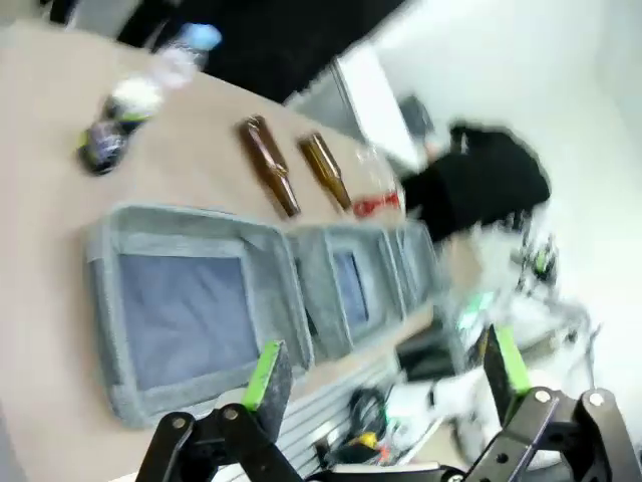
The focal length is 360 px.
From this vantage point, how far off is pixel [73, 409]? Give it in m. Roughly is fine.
0.28 meters
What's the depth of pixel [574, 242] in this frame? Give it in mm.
2676 millimeters
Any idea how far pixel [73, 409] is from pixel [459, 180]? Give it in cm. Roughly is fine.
162 centimeters
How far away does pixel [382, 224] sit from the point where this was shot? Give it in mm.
1065 millimeters
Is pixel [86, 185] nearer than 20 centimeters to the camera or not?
no
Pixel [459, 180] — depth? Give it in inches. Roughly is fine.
61 inches
